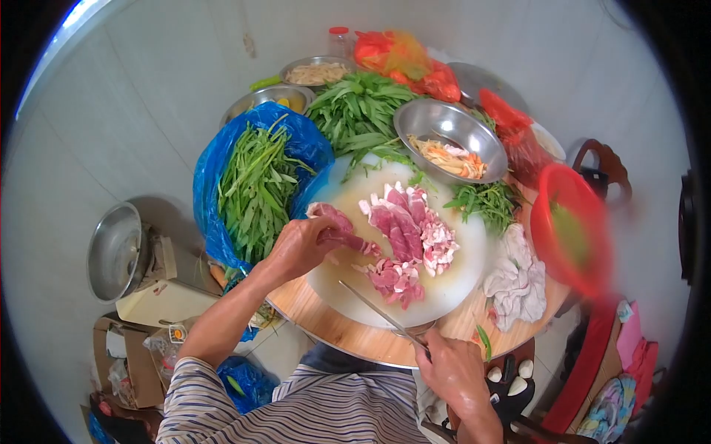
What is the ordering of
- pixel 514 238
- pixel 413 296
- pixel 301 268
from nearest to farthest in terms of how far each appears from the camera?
pixel 301 268, pixel 413 296, pixel 514 238

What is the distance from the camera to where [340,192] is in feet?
1.667

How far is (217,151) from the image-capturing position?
0.419 metres

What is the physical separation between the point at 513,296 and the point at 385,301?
0.916 ft

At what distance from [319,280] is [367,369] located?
0.267 meters

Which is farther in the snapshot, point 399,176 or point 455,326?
point 399,176

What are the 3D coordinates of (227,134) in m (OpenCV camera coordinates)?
(-0.269, -0.206, 0.427)

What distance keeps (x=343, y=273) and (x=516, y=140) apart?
0.642 m

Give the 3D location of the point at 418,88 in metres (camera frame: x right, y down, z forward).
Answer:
(0.260, -0.511, 0.699)

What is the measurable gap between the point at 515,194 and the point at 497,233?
184 mm

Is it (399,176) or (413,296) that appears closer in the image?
(413,296)

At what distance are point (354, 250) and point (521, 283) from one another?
37.0cm

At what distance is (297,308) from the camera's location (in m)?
0.428

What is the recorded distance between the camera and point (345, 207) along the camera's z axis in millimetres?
490

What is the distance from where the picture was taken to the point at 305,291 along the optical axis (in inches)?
17.42

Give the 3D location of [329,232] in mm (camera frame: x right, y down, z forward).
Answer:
(-33, 10, 408)

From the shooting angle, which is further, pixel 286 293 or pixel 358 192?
pixel 358 192

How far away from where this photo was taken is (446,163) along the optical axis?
19.33 inches

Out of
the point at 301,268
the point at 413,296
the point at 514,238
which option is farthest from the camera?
the point at 514,238

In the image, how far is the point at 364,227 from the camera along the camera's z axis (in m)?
0.468

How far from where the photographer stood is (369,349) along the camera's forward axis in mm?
391

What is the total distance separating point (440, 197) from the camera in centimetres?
49.6

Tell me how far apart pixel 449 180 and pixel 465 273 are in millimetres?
214
